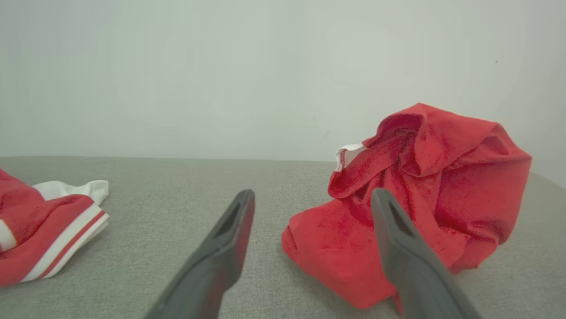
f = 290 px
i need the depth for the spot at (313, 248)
around 21.7 cm

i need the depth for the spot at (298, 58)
around 59.0 cm

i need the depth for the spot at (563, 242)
around 32.8 cm

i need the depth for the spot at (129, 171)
around 39.7 cm

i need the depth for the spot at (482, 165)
around 23.7 cm

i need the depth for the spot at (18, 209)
around 22.7 cm

